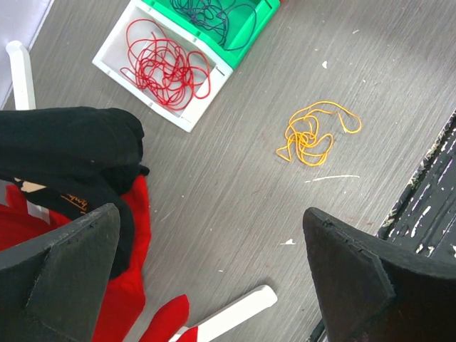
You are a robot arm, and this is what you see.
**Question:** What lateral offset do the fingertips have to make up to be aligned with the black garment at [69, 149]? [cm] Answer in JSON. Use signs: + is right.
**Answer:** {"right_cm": -11.5}

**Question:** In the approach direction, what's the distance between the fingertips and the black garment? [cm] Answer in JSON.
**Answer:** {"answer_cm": 9.2}

